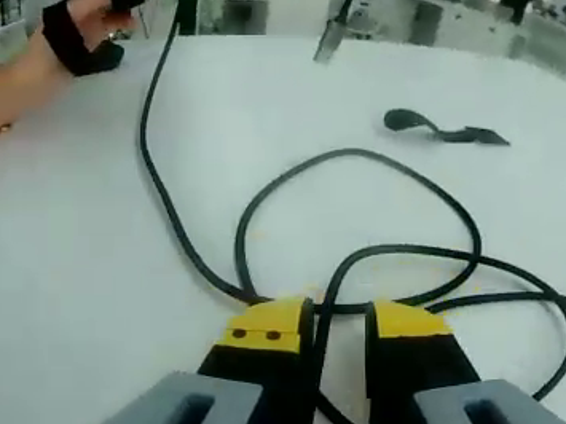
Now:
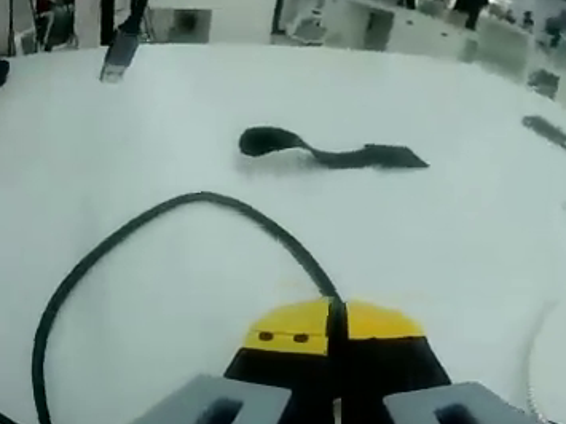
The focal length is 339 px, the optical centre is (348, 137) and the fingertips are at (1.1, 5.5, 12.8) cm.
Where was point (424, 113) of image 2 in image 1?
[498, 105]
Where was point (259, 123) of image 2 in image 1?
[395, 107]
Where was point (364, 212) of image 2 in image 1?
[476, 172]
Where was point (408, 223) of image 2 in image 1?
[504, 182]
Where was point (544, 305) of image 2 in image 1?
out of view
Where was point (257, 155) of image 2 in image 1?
[398, 130]
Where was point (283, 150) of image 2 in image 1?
[415, 127]
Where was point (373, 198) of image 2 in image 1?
[476, 165]
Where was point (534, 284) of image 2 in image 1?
out of view
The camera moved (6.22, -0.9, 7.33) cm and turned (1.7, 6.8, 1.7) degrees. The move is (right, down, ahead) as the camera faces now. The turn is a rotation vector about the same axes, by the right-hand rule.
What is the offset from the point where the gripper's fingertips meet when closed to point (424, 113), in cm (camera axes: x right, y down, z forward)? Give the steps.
In image 1: (498, 105)
Lens distortion: too large to triangulate
Estimated depth ≈ 37.0 cm
Right of the camera ≈ 8.5 cm
Down from the camera ≈ -2.6 cm
Offset = (right, down, depth) - fingertips = (8.5, -2.6, 37.0) - (1.1, 5.5, 12.8) = (7.4, -8.1, 24.2) cm
If I closed now, would that point be between the fingertips? no
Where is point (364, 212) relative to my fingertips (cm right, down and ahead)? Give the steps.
In image 1: (476, 172)
Lens distortion: too large to triangulate
Estimated depth ≈ 18.6 cm
Right of the camera = (x - centre x) · depth / focal length = (364 - 348) · 18.6 / 339 = 0.9 cm
Down from the camera = (y - centre y) · depth / focal length = (212 - 137) · 18.6 / 339 = 4.1 cm
Offset = (right, down, depth) - fingertips = (0.9, 4.1, 18.6) - (1.1, 5.5, 12.8) = (-0.2, -1.4, 5.8) cm
If I closed now, would that point be between the fingertips? no
